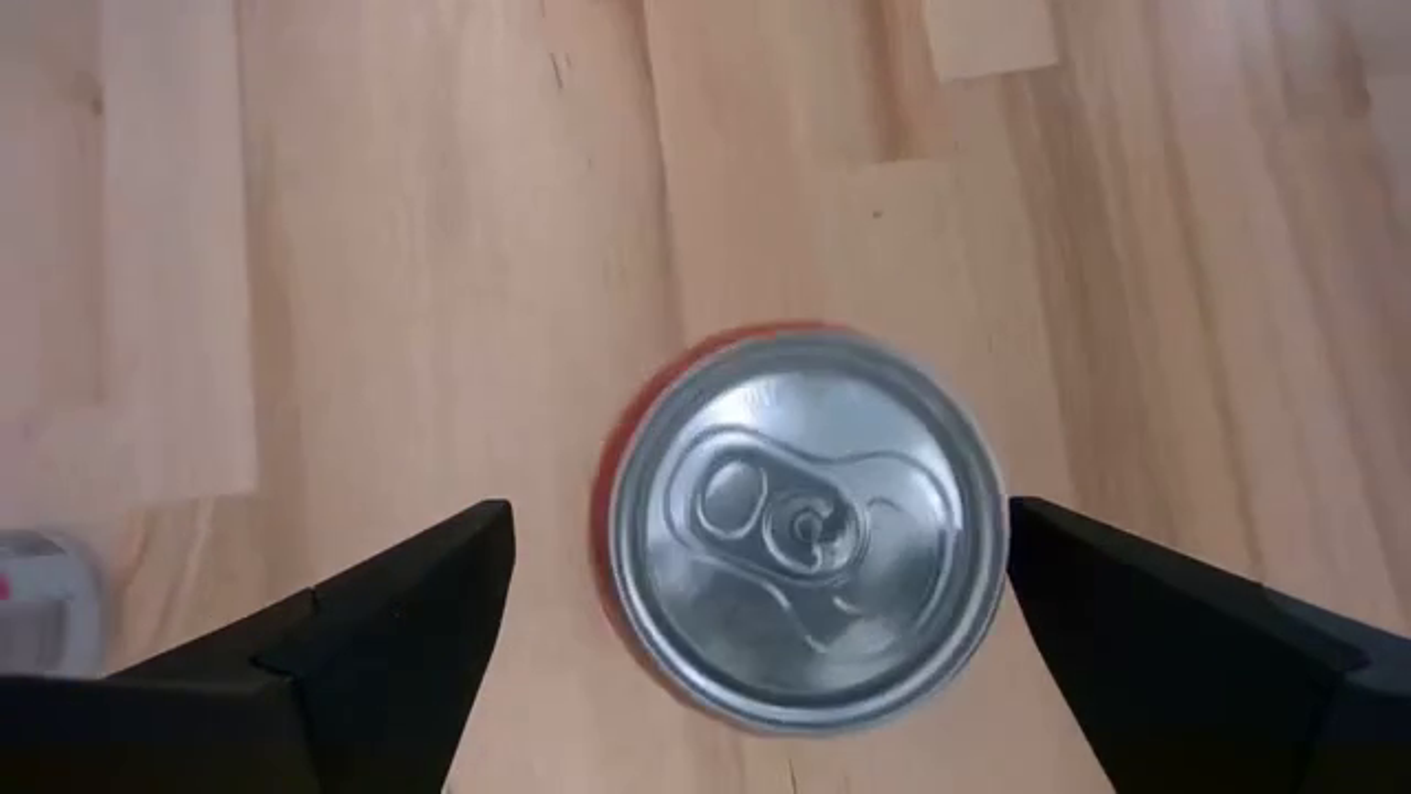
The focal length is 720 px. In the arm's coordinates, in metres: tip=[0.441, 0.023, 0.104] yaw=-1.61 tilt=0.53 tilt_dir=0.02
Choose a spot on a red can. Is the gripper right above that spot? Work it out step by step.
Red can: pixel (805, 530)
Where the gripper would land: (768, 522)
Error right in the image ≈ 0.004 m
Error up in the image ≈ -0.001 m
Image right, in the arm's axes = (cos(yaw), sin(yaw)) = (cos(-1.61), sin(-1.61)) = (-0.039, -0.999)
Image up, in the arm's axes = (-sin(yaw), cos(yaw)) = (0.999, -0.039)
Move = error right × image right + error up × image up = 0.004 × (-0.039, -0.999) + (-0.001) × (0.999, -0.039) = (-0.001, -0.004) m
New position = tip + move = (0.441, 0.023) + (-0.001, -0.004) = (0.440, 0.019) m
Length of the move = √((-0.001)² + (-0.004)²) = 0.004 m
Lined up (within 0.02 m)? 0.004 < 0.02, so yes
